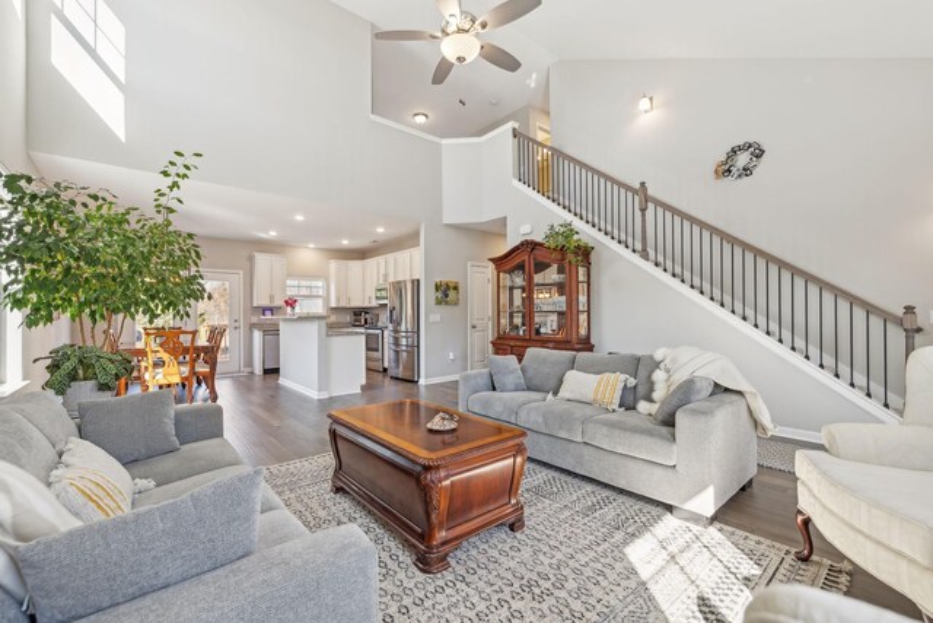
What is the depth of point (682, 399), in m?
2.518
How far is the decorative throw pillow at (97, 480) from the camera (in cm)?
142.5
